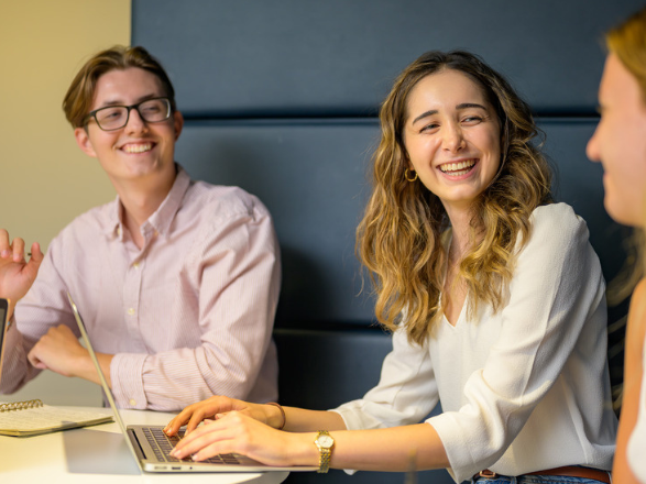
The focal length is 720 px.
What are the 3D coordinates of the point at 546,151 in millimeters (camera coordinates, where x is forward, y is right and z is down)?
(1645, 511, -208)

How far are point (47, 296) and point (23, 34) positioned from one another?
91cm

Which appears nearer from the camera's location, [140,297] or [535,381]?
[535,381]

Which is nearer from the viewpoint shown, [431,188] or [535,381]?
[535,381]

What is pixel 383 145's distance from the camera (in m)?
1.47

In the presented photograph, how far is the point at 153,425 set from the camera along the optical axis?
128cm

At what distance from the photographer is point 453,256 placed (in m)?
1.43

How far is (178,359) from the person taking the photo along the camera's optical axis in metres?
1.48

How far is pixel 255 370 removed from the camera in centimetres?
153

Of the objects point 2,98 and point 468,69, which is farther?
point 2,98

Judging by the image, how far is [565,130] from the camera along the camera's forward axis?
5.38 feet

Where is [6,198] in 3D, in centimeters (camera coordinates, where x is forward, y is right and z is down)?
(221, -97, -13)

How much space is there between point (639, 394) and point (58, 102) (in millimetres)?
1906

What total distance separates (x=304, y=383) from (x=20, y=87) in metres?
1.28

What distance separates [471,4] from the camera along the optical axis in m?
1.69

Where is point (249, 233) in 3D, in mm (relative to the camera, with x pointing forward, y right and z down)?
(1608, -164, -18)

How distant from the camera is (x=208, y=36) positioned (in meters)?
1.83

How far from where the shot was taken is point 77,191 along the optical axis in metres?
2.21

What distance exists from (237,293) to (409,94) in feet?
1.80

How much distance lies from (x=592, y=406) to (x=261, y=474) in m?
0.59

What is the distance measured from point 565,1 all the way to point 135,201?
1106mm

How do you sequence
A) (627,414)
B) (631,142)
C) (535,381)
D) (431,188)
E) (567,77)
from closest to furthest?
(631,142) → (627,414) → (535,381) → (431,188) → (567,77)

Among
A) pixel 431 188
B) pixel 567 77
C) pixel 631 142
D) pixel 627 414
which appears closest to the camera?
pixel 631 142
